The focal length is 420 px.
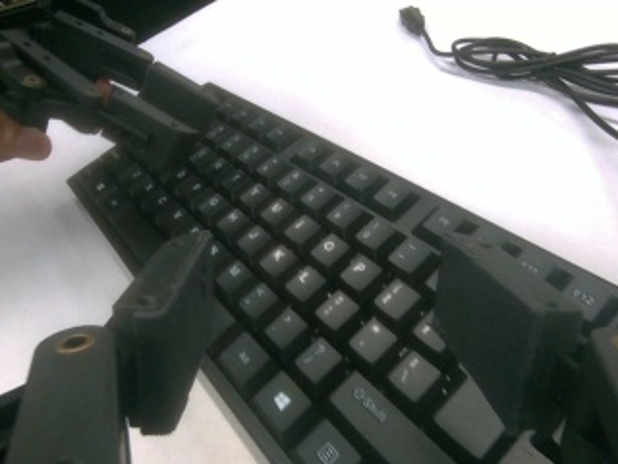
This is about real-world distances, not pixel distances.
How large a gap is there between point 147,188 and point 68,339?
7.63 inches

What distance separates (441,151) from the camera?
9.52 inches

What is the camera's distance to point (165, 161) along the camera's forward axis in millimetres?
195

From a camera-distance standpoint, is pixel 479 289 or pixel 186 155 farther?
pixel 186 155

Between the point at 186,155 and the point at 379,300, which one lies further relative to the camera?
the point at 186,155

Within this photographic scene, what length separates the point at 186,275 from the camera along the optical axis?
0.258 feet

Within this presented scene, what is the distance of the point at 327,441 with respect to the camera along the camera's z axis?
137 mm

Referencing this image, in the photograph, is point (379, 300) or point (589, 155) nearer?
point (379, 300)

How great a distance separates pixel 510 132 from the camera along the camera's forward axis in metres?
0.240

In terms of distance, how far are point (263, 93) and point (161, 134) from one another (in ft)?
0.510

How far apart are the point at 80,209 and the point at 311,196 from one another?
172 millimetres

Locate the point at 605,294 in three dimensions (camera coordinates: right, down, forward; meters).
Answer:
(0.100, 0.021, 0.147)

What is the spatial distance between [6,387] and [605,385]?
0.793 ft

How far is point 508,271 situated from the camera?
0.268 ft

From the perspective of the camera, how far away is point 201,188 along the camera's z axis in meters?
0.232

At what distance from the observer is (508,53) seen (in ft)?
0.875

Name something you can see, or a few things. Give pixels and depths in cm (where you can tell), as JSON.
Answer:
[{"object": "keys", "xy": [323, 244], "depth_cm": 18.7}, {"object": "coiled cable", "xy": [557, 66]}]

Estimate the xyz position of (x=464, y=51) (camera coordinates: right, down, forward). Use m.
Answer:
(0.103, -0.120, 0.283)
